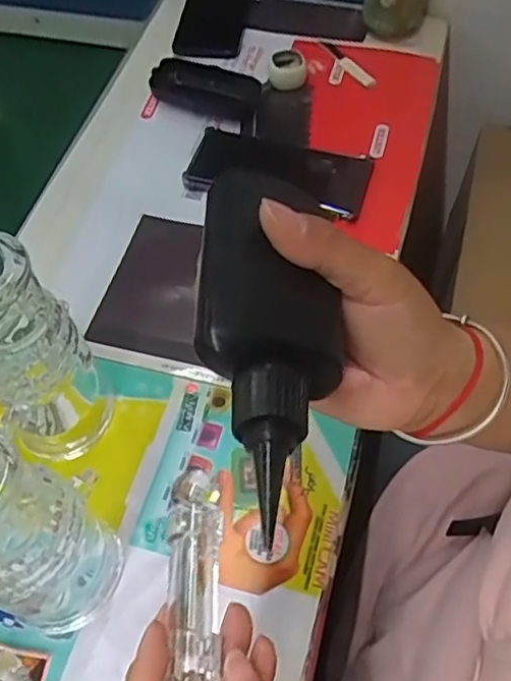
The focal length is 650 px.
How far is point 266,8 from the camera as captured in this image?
77.0 cm

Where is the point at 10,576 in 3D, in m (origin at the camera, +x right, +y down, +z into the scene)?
(-0.120, 0.116, 0.315)

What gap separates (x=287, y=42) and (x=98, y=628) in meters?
0.614

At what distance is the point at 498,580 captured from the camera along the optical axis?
302 millimetres

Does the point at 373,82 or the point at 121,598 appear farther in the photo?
the point at 373,82

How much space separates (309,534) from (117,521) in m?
0.145

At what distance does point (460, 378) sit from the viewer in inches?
11.35

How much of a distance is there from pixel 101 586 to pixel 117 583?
0.011 m

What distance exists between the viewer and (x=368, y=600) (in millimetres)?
576

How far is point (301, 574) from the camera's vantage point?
423 millimetres

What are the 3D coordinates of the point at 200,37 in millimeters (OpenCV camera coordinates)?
(-60, -328, 713)

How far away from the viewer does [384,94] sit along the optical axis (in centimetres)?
67.7

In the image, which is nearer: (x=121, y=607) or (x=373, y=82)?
(x=121, y=607)

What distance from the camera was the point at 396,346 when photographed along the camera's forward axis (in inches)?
10.51

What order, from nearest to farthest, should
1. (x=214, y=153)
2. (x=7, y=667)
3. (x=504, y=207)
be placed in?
1. (x=7, y=667)
2. (x=214, y=153)
3. (x=504, y=207)

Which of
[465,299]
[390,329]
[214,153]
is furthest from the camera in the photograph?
[465,299]

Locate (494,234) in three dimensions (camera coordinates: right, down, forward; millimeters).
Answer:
(319, -141, 871)

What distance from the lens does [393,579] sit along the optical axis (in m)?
0.538

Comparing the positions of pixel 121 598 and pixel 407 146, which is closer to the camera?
pixel 121 598

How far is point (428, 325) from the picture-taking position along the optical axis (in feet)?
0.887

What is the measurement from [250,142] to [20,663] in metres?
0.482

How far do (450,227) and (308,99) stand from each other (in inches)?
13.68

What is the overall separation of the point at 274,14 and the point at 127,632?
682 millimetres
